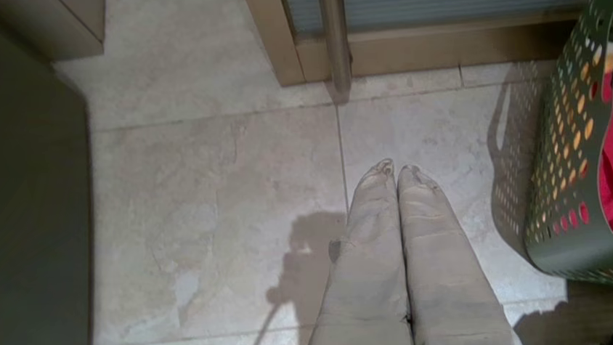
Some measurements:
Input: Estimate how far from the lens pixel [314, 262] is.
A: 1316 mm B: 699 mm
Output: B: 699 mm
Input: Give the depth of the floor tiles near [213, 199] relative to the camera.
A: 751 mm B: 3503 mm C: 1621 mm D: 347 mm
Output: A: 751 mm
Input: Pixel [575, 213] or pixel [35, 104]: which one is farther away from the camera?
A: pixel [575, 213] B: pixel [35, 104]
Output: B: pixel [35, 104]
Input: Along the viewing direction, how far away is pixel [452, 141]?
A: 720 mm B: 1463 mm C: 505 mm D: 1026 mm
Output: A: 720 mm
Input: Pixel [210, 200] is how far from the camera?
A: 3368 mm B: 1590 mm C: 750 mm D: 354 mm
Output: C: 750 mm
